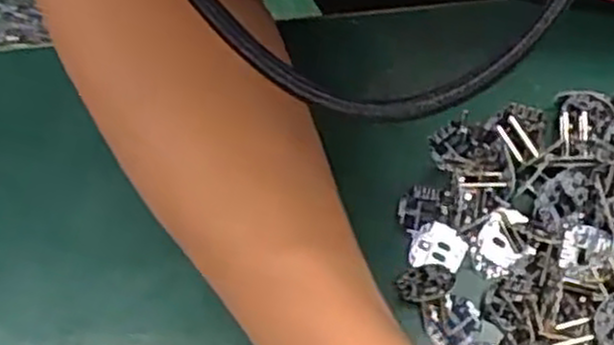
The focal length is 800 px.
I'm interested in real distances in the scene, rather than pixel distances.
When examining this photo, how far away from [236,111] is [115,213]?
90 millimetres

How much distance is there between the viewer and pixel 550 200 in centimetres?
31.1

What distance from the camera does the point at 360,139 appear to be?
356mm

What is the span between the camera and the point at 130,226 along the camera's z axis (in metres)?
0.37

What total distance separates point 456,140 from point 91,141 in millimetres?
163

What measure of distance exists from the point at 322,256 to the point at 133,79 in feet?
0.32

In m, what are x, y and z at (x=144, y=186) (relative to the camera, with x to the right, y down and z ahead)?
(-0.062, 0.006, 0.327)

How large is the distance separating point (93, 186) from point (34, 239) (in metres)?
0.03

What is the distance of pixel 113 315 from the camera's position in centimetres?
35.5

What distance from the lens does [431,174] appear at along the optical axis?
352 millimetres

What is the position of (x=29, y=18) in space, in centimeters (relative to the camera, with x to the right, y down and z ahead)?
(-35.7, -19.8, 115.3)

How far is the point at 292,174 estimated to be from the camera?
307 mm

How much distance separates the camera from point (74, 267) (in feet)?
1.19

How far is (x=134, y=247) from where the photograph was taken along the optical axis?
36.5 centimetres

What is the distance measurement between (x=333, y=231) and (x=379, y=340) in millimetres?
49

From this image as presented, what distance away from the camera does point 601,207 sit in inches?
12.24

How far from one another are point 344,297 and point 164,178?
0.282ft

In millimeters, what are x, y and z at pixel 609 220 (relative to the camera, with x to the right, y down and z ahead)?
(123, 19, 309)
